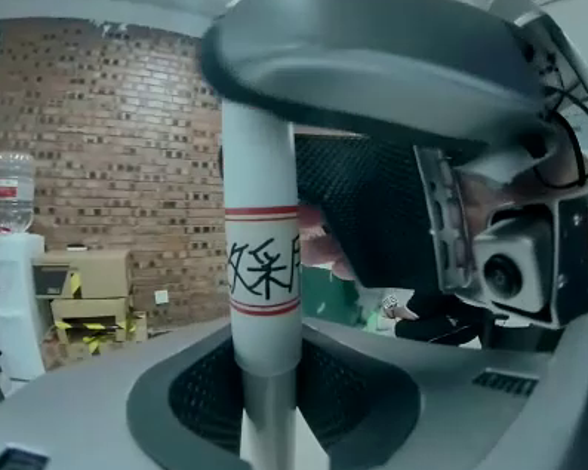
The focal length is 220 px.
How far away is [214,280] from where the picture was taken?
1.68m

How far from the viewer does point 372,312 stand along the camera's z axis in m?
1.96

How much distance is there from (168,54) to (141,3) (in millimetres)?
589

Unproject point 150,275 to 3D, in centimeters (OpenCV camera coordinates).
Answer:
(-98.6, 31.2, 138.8)

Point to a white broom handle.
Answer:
(259,255)

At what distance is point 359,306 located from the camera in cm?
179.5

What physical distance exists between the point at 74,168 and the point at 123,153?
1.138 ft

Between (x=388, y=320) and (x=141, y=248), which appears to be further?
(x=388, y=320)

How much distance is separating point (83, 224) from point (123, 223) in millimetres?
270

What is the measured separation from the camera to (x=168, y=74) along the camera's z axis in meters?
1.25

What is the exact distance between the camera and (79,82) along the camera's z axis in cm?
87.9

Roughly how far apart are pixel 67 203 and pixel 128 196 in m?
0.41

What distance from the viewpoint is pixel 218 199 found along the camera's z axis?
163.2cm

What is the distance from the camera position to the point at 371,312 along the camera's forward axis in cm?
193.9

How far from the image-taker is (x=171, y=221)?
4.717 feet

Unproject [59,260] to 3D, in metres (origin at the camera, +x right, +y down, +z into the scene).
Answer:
(-1.184, 0.189, 0.808)

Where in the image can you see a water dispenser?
(8, 272)

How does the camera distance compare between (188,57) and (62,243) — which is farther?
(188,57)

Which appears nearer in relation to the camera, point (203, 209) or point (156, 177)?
point (156, 177)
